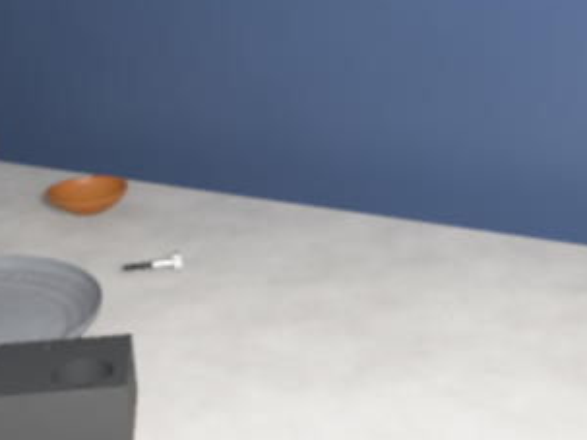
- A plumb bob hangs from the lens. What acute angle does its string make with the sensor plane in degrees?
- 19°.
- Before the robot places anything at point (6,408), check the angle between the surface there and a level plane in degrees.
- 89°.
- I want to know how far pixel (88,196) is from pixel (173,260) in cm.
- 25 centimeters.
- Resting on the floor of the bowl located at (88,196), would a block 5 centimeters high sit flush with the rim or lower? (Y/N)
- N.
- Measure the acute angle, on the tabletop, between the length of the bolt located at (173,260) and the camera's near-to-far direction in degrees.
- 80°.
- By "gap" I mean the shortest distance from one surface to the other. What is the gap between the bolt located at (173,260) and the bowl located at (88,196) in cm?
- 16 centimeters.
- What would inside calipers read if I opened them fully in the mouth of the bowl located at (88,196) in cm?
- 8 centimeters.
